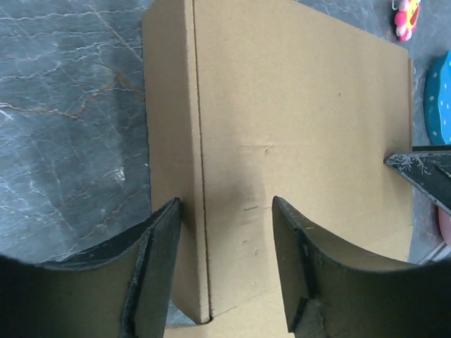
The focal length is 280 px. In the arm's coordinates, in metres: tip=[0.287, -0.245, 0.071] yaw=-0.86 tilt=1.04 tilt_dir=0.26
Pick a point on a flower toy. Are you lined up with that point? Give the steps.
Flower toy: at (406, 17)
Where the gripper would land if lowered straight down: (226, 204)
Error right in the picture: about 0.319 m
Error up in the picture: about 0.224 m
Picture right, in the arm's axes = (cos(yaw), sin(yaw)) = (cos(-0.86), sin(-0.86)) = (0.652, -0.758)
Picture up, in the arm's axes = (-sin(yaw), cos(yaw)) = (0.758, 0.652)
Move = error right * picture right + error up * picture up = 0.319 * (0.652, -0.758) + 0.224 * (0.758, 0.652) = (0.378, -0.096) m
Target = tip + move = (0.287, -0.245) + (0.378, -0.096) = (0.665, -0.341) m
Length of the move = sqrt(0.378^2 + (-0.096)^2) = 0.390 m
Lined up (within 0.02 m)? 0.390 >= 0.02, so no
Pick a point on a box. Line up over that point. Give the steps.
Box: at (275, 98)
Where the gripper would land if lowered straight down: (226, 204)
Error right in the picture: about 0.032 m
Error up in the picture: about 0.061 m
Picture right, in the arm's axes = (cos(yaw), sin(yaw)) = (cos(-0.86), sin(-0.86)) = (0.652, -0.758)
Picture up, in the arm's axes = (-sin(yaw), cos(yaw)) = (0.758, 0.652)
Move = error right * picture right + error up * picture up = 0.032 * (0.652, -0.758) + 0.061 * (0.758, 0.652) = (0.067, 0.016) m
Target = tip + move = (0.287, -0.245) + (0.067, 0.016) = (0.354, -0.229) m
Length of the move = sqrt(0.067^2 + 0.016^2) = 0.069 m
Lined up to begin with (within 0.02 m)? 0.069 >= 0.02, so no
